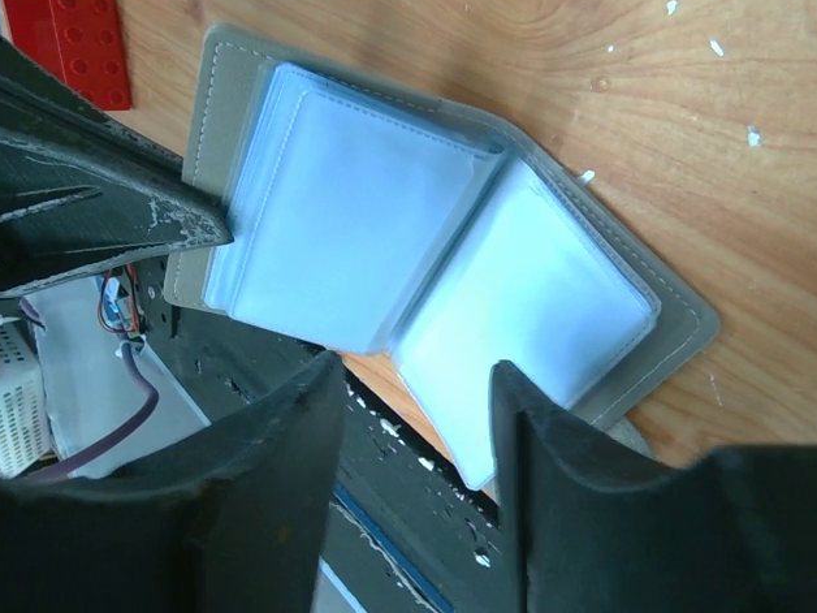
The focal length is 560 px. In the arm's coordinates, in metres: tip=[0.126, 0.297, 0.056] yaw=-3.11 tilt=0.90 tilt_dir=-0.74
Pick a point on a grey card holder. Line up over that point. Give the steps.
Grey card holder: at (498, 268)
Spot straight below the gripper: (480, 336)
Offset right in the picture ≈ 0.006 m
Offset up in the picture ≈ 0.022 m
Picture right, in the arm's axes = (cos(yaw), sin(yaw)) = (cos(-3.11), sin(-3.11)) = (-1.000, -0.032)
Picture up, in the arm's axes = (-sin(yaw), cos(yaw)) = (0.032, -1.000)
Move = offset right · picture right + offset up · picture up = 0.006 · (-1.000, -0.032) + 0.022 · (0.032, -1.000) = (-0.005, -0.022) m
Goal = tip + move = (0.126, 0.297) + (-0.005, -0.022) = (0.121, 0.275) m
Length of the move = √((-0.005)² + (-0.022)²) = 0.023 m
Lined up before the move (within 0.02 m)? 0.023 ≥ 0.02, so no
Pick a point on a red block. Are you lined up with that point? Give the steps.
Red block: at (63, 20)
Spot straight below the gripper: (480, 336)
Offset right in the picture ≈ -0.273 m
Offset up in the picture ≈ 0.119 m
Picture right, in the arm's axes = (cos(yaw), sin(yaw)) = (cos(-3.11), sin(-3.11)) = (-1.000, -0.032)
Picture up, in the arm's axes = (-sin(yaw), cos(yaw)) = (0.032, -1.000)
Move = offset right · picture right + offset up · picture up = -0.273 · (-1.000, -0.032) + 0.119 · (0.032, -1.000) = (0.277, -0.110) m
Goal = tip + move = (0.126, 0.297) + (0.277, -0.110) = (0.403, 0.187) m
Length of the move = √(0.277² + (-0.110)²) = 0.298 m
Lined up (within 0.02 m)? 0.298 ≥ 0.02, so no
